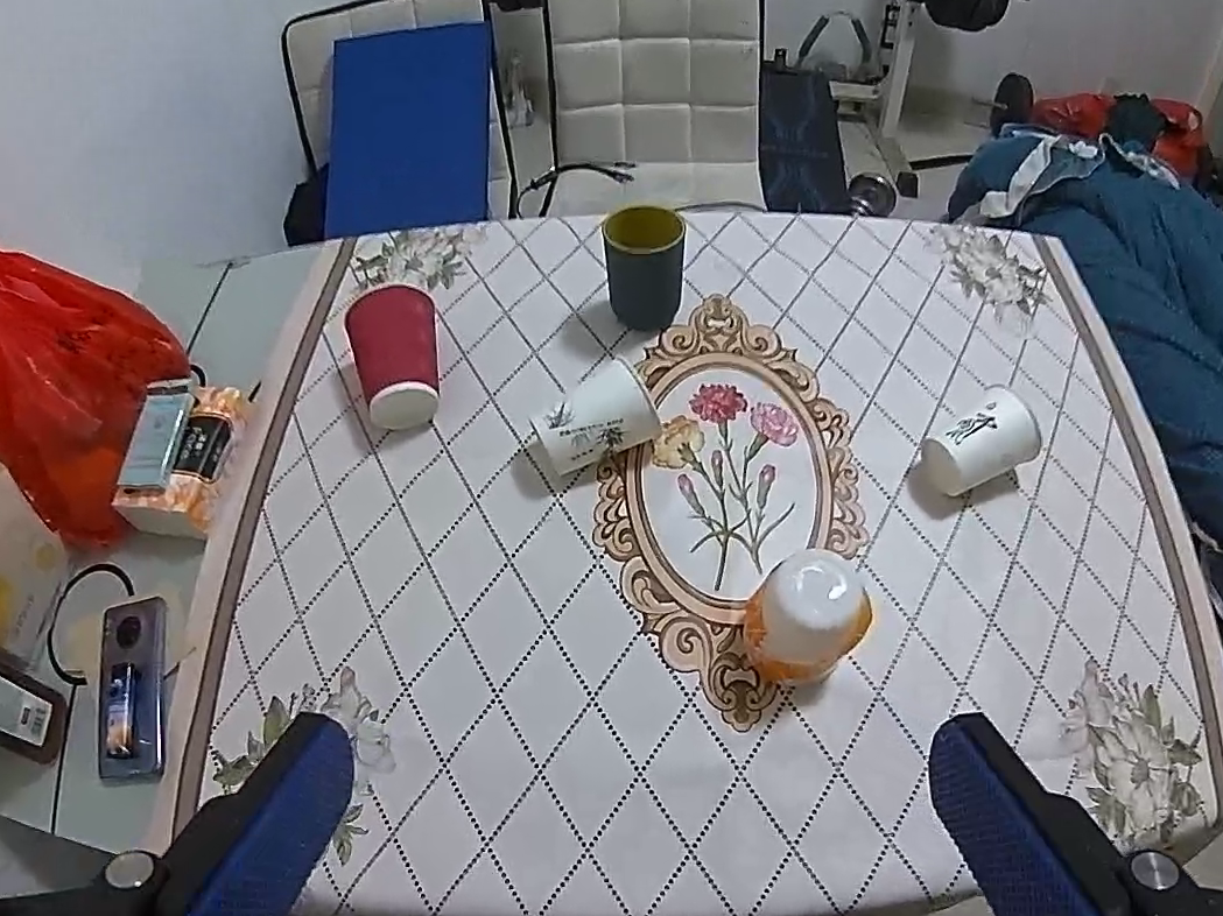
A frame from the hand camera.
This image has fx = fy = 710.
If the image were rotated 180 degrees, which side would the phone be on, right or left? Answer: right
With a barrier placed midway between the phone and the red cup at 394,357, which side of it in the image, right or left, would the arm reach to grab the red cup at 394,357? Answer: right
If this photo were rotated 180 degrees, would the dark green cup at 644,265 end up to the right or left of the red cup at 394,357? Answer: left
